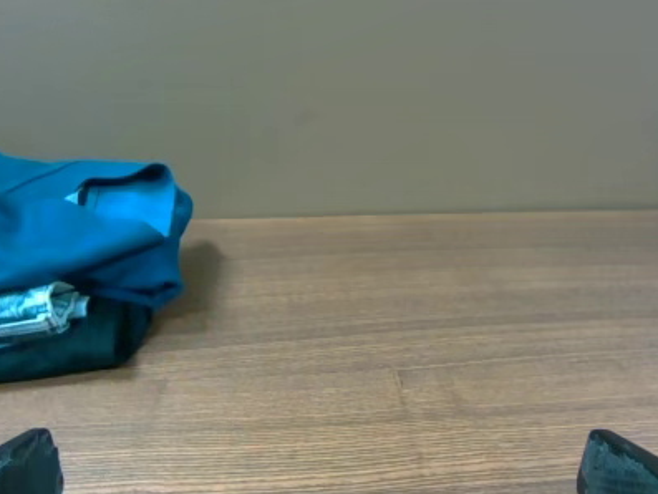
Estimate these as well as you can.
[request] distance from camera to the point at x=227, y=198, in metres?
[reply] About 0.612 m.
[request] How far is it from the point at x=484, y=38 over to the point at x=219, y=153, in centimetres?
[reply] roughly 29.9 cm
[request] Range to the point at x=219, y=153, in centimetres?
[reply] Close to 58.5 cm.
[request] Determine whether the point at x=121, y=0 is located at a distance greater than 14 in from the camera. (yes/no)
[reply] yes
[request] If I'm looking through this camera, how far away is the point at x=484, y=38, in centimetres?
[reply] Maybe 55.4 cm.
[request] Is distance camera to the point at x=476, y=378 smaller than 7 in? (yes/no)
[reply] no
